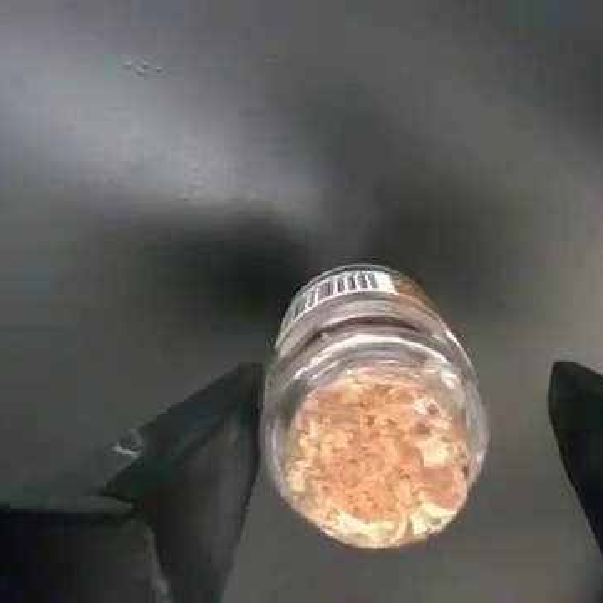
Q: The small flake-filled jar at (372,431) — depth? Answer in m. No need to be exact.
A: 0.08 meters
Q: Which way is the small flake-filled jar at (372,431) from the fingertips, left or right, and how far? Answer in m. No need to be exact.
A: left 0.01 meters
